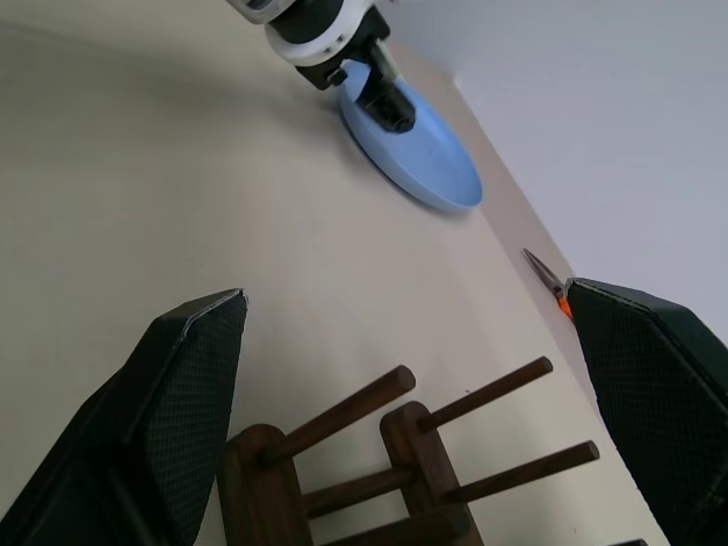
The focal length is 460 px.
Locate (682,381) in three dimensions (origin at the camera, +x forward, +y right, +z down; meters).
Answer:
(0.064, 0.045, 0.015)

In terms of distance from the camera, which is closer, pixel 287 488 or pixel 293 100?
pixel 287 488

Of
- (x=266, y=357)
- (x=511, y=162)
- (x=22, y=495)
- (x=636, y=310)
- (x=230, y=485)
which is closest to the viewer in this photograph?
(x=22, y=495)

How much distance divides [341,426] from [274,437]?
1.90 inches

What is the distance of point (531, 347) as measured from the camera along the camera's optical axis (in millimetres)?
410

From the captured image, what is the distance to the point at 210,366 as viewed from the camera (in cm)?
7.9

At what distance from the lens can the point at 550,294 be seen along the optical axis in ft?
1.735

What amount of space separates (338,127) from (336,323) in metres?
0.211

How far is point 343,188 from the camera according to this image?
0.356 metres

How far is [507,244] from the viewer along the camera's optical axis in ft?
1.712

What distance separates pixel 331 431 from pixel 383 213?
248mm

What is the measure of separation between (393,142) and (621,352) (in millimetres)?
392

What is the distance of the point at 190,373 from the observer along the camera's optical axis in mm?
71

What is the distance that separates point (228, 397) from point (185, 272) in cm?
14.4

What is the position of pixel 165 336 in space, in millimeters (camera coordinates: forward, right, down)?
(71, -31, 10)

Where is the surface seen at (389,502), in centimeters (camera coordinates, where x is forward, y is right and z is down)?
(22.0, 1.2, 11.1)

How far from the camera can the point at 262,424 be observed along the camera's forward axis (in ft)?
0.600

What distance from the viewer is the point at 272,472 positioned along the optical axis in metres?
0.173

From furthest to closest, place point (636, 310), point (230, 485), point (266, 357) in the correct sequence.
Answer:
point (266, 357) → point (230, 485) → point (636, 310)

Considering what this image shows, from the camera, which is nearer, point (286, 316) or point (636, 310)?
point (636, 310)

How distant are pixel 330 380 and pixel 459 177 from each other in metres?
0.323

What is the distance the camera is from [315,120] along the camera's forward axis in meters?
0.387

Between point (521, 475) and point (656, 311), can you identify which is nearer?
point (656, 311)
